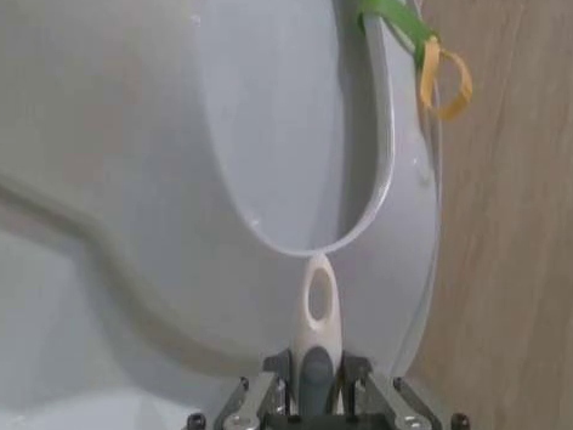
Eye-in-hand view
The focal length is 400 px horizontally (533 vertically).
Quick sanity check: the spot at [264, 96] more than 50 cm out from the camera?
no
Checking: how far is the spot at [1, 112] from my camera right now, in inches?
7.4
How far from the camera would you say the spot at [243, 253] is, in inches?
10.3
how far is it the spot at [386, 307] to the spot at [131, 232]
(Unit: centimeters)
23.3
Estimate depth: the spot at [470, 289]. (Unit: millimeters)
704
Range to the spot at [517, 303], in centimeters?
63.6
